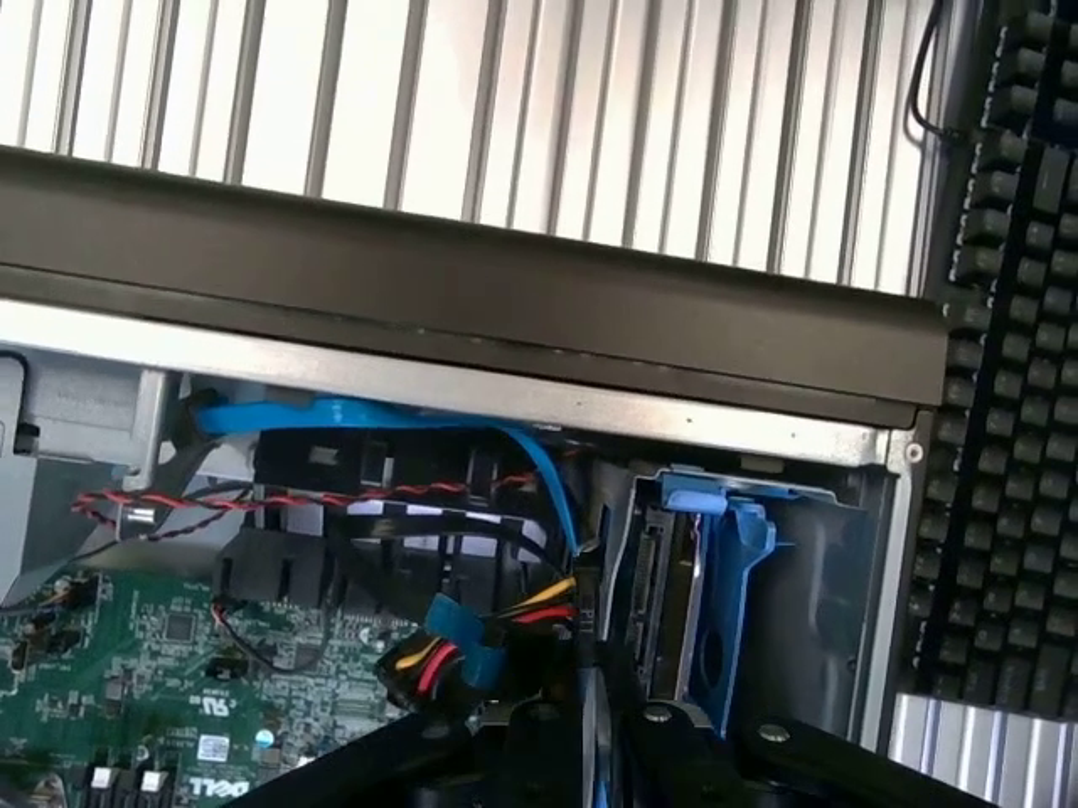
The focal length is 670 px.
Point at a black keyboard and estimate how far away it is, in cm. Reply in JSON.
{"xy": [994, 584], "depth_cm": 33.1}
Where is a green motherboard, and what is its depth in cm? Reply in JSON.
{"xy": [125, 682], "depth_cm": 30.1}
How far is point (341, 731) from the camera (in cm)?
31.1
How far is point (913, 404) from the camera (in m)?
0.174
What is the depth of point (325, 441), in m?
0.228
